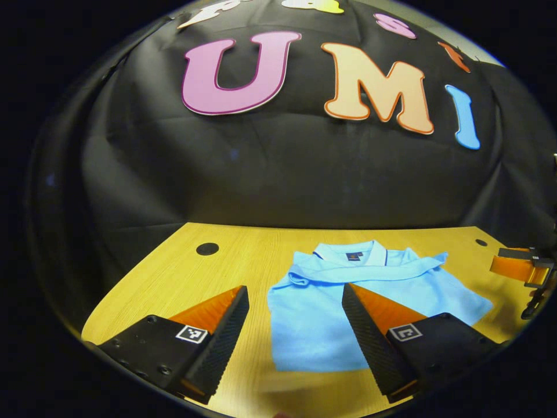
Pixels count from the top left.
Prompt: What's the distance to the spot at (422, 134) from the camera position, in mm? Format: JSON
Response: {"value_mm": 358}

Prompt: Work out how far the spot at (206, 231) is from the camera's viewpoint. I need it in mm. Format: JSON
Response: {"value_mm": 491}

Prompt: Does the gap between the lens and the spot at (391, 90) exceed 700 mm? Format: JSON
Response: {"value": false}

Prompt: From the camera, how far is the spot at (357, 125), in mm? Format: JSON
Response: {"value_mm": 370}

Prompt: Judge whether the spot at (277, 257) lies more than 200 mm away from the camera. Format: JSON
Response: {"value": true}

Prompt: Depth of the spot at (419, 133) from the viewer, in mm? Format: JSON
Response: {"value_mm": 358}

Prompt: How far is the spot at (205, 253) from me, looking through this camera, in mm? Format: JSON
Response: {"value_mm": 382}

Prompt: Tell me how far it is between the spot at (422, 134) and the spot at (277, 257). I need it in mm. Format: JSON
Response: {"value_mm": 526}

